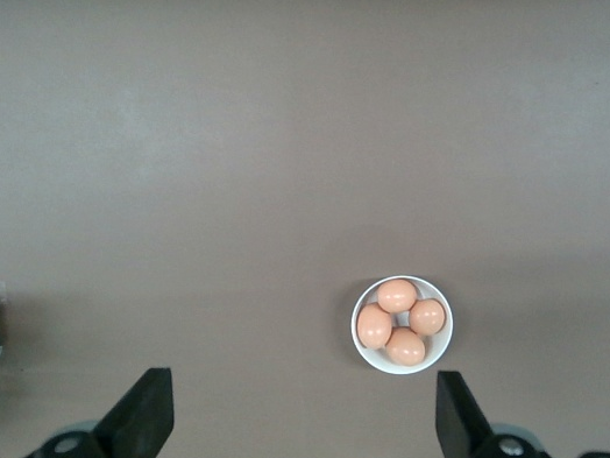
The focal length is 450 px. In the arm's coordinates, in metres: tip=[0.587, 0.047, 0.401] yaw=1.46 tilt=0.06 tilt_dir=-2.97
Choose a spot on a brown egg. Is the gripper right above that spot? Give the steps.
Brown egg: at (375, 322)
Where the gripper would land: (331, 244)
Error right in the image ≈ 0.051 m
Error up in the image ≈ -0.087 m
Image right, in the arm's axes = (cos(yaw), sin(yaw)) = (cos(1.46), sin(1.46)) = (0.111, 0.994)
Image up, in the arm's axes = (-sin(yaw), cos(yaw)) = (-0.994, 0.111)
Move = error right × image right + error up × image up = 0.051 × (0.111, 0.994) + (-0.087) × (-0.994, 0.111) = (0.092, 0.041) m
Target = tip + move = (0.587, 0.047) + (0.092, 0.041) = (0.679, 0.088) m
Distance to move = √(0.092² + 0.041²) = 0.101 m
Lined up (within 0.02 m)? 0.101 ≥ 0.02, so no
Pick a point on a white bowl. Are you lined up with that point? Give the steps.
White bowl: at (437, 343)
Where the gripper would land: (331, 244)
Error right in the image ≈ 0.126 m
Error up in the image ≈ -0.117 m
Image right, in the arm's axes = (cos(yaw), sin(yaw)) = (cos(1.46), sin(1.46)) = (0.111, 0.994)
Image up, in the arm's axes = (-sin(yaw), cos(yaw)) = (-0.994, 0.111)
Move = error right × image right + error up × image up = 0.126 × (0.111, 0.994) + (-0.117) × (-0.994, 0.111) = (0.130, 0.112) m
Target = tip + move = (0.587, 0.047) + (0.130, 0.112) = (0.717, 0.159) m
Distance to move = √(0.130² + 0.112²) = 0.172 m
Lined up (within 0.02 m)? 0.172 ≥ 0.02, so no
